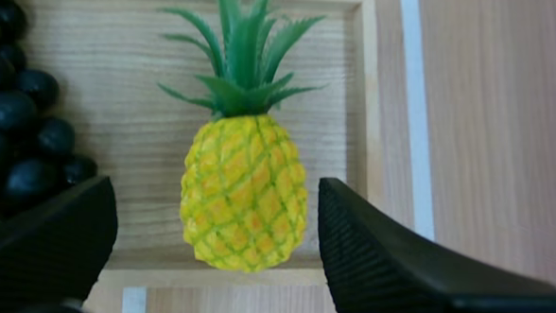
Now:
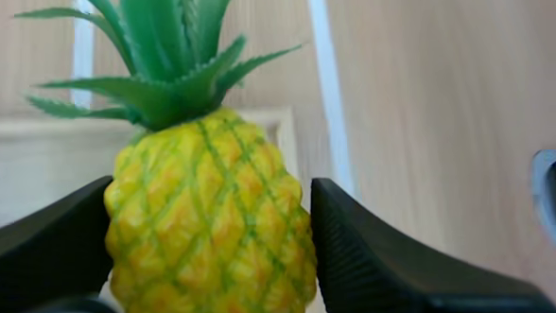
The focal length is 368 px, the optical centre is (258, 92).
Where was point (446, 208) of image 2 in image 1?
[517, 117]
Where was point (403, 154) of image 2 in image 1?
[477, 59]
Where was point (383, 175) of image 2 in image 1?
[455, 77]
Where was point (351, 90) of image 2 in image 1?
out of view
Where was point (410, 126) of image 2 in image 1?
[488, 32]
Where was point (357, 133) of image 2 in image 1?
[433, 33]
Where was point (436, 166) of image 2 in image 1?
[511, 75]
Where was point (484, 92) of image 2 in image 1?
out of view
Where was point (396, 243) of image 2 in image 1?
on the gripper
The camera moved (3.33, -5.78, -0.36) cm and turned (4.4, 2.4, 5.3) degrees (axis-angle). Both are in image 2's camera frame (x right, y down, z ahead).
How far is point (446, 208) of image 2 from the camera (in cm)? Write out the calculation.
Same point in image 1: (517, 117)
Lens distortion: small
Without the rotation = (517, 117) rotated by (-4.4, -2.4, -5.3) degrees = (498, 122)
Shift in y = 122 − 208 = -86 px
Pixels from centre = 122 − 92 = 30 px
Depth = (focal length × move down − pixels from centre × move ahead) / shift = (368 × (-5.78) − 30 × (-0.36)) / (-86) = (-2127.04 − (-10.8)) / (-86) = -2116.24 / (-86) = 24.6 cm
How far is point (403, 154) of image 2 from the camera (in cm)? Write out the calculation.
Same point in image 1: (477, 59)
Lens distortion: small
Without the rotation = (477, 59) rotated by (-4.4, -2.4, -5.3) degrees = (453, 69)
Shift in y = 69 − 154 = -85 px
Pixels from centre = 69 − 92 = -23 px
Depth = (focal length × move down − pixels from centre × move ahead) / shift = (368 × (-5.78) − (-23) × (-0.36)) / (-85) = (-2127.04 − 8.28) / (-85) = -2135.32 / (-85) = 25.1 cm
